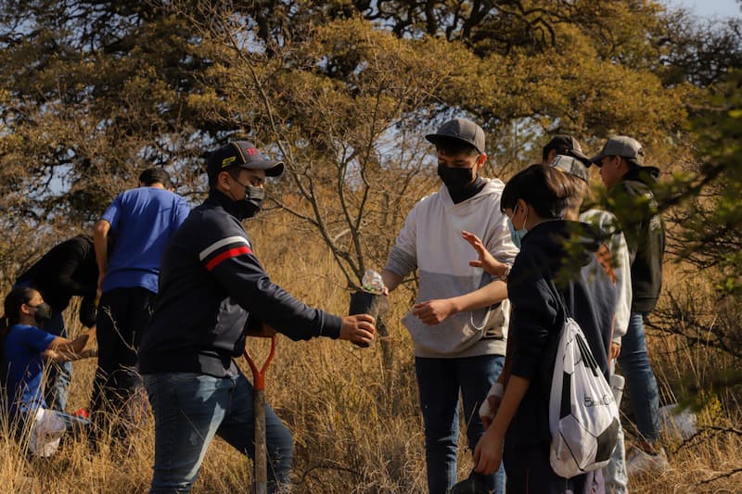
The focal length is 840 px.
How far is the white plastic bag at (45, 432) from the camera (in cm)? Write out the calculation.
Opposite edges: (53, 410), (39, 457)
Real span: about 29.1 cm
Span in the image = sqrt((53 - 39)^2 + (457 - 410)^2) = 49 px
Depth = focal length * real span / span in the image = 840 * 29.1 / 49 = 498.9 cm
